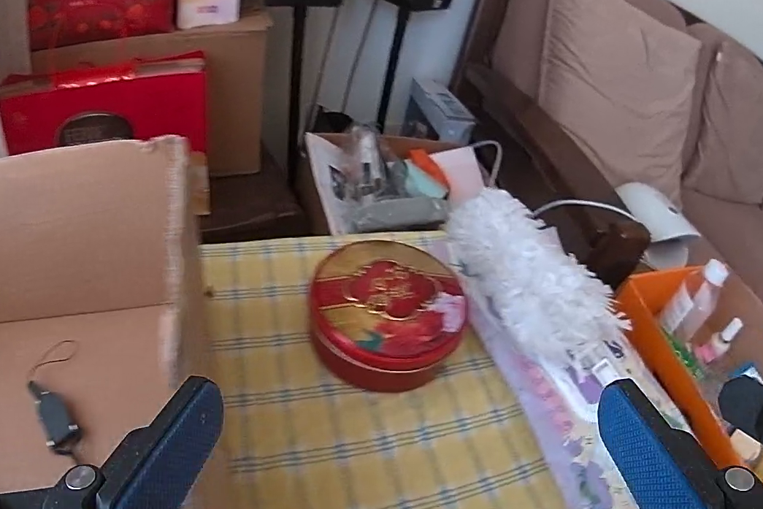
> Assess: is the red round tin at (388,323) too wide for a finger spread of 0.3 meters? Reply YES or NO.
NO
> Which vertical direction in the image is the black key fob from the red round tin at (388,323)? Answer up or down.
down
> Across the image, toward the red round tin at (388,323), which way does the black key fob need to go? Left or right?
right
